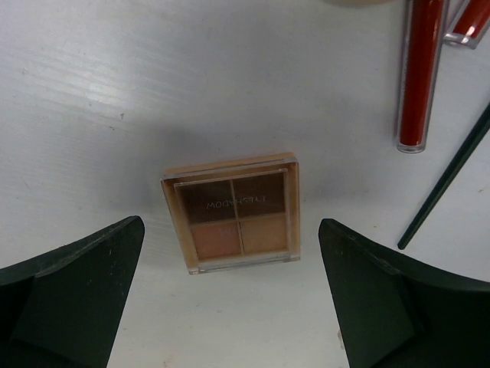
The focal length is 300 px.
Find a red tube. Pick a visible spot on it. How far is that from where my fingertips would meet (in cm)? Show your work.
Where the fingertips would meet: at (230, 222), depth ≈ 14.9 cm
Red tube: at (426, 19), depth ≈ 11.5 cm
Ahead = object depth - fingertip depth = 11.5 - 14.9 = -3.4 cm
Right of the fingertips ≈ 7.7 cm
Down from the fingertips ≈ -8.3 cm
Distance = √(ahead² + right² + down²) = √((-3.4)² + 7.7² + (-8.3)²) = 11.8 cm
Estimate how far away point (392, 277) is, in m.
0.08
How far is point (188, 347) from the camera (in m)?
0.24
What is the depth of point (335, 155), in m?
0.15
